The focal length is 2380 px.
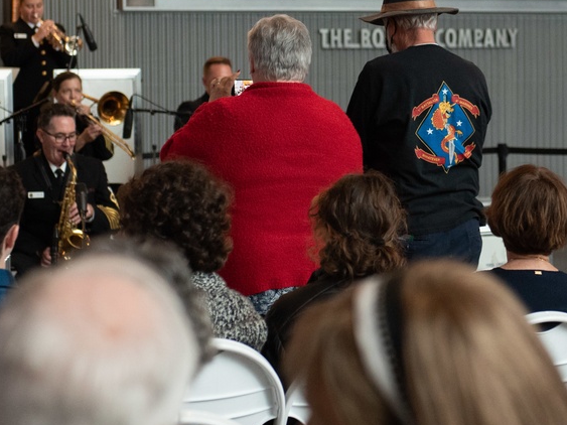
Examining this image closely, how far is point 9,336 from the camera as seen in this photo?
1.55m

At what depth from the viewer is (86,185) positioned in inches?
457

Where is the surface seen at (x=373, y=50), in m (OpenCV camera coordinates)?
(0.78, -1.40, 20.64)

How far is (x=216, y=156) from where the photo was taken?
23.2 ft

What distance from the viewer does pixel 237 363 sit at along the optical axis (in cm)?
484

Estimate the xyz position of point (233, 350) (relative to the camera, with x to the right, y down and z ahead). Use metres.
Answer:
(-0.10, 0.27, 4.71)

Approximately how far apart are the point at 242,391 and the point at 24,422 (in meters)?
3.41

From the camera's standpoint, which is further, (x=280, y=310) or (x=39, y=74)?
(x=39, y=74)

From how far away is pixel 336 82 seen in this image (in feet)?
67.4

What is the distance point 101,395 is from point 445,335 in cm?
41

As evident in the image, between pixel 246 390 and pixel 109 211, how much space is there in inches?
272

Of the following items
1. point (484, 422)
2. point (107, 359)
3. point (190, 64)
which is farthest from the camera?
point (190, 64)

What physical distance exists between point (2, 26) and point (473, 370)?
15285 mm

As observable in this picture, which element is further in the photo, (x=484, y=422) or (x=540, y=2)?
(x=540, y=2)

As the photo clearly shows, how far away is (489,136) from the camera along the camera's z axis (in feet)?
70.7

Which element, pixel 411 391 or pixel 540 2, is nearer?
pixel 411 391

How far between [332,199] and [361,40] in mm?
14948

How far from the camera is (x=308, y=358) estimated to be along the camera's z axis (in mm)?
2008

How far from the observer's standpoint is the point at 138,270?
1.71 meters

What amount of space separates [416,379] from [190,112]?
14.6m

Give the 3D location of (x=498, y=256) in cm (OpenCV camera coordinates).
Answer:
(108, 22, 1203)

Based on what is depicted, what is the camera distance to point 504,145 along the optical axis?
688 inches

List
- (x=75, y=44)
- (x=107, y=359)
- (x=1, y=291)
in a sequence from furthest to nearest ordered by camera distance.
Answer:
(x=75, y=44)
(x=1, y=291)
(x=107, y=359)
